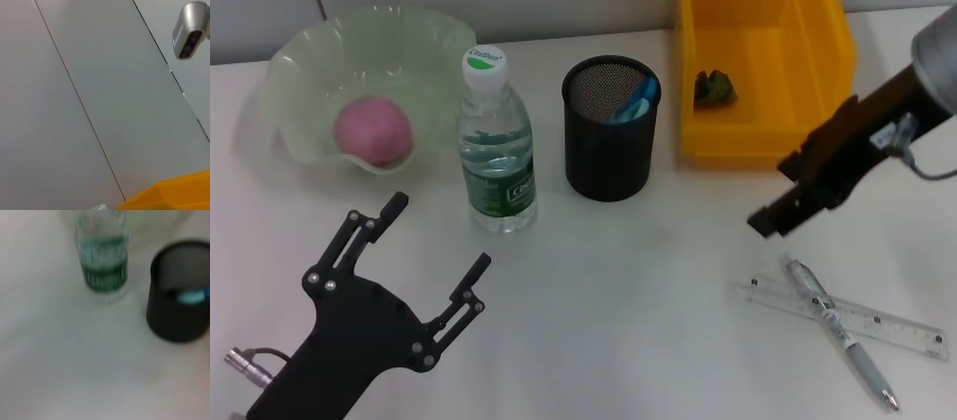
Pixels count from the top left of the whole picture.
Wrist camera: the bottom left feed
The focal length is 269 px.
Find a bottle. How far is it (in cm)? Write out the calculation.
Position in the image: (102, 259)
Endpoints: (78, 252), (127, 252)
Apparent size = 127 - 78 = 49 px
Physical size ≈ 5.7 cm
Depth = focal length × physical size / apparent size = 269 × 5.7 / 49 = 31.3 cm
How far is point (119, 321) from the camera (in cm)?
35.6
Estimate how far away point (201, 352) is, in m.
0.326
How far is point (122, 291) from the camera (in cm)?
36.2
